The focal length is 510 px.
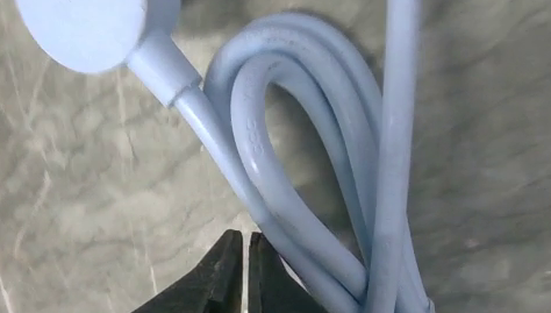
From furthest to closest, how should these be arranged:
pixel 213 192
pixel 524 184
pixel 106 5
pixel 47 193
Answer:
pixel 47 193, pixel 213 192, pixel 524 184, pixel 106 5

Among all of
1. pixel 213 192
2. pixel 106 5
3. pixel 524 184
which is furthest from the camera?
pixel 213 192

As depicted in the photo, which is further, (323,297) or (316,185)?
(316,185)

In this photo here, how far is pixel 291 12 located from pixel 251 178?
0.048 metres

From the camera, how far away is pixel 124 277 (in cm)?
18.6

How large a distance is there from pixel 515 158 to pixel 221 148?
0.250 ft

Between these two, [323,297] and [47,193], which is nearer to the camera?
[323,297]

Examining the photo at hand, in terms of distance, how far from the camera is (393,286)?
12.5 cm

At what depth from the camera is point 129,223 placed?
0.176m

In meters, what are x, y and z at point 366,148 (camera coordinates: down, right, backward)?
(-0.002, 0.023, -0.129)

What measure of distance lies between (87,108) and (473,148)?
0.391ft

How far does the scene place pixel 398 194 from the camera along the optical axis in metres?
0.123

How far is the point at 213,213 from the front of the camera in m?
0.165

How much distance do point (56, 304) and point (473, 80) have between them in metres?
0.177

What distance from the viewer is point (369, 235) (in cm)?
13.2

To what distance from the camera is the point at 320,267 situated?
0.125 meters

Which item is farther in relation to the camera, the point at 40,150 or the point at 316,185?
the point at 40,150

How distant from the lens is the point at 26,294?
0.674 feet

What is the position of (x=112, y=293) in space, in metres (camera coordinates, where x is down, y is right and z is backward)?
(0.053, -0.063, -0.191)

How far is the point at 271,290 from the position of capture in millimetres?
94

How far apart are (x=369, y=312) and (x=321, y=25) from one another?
0.074 m

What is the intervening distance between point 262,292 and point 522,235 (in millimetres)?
84

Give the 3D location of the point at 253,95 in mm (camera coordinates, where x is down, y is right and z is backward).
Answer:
(-14, -5, -119)
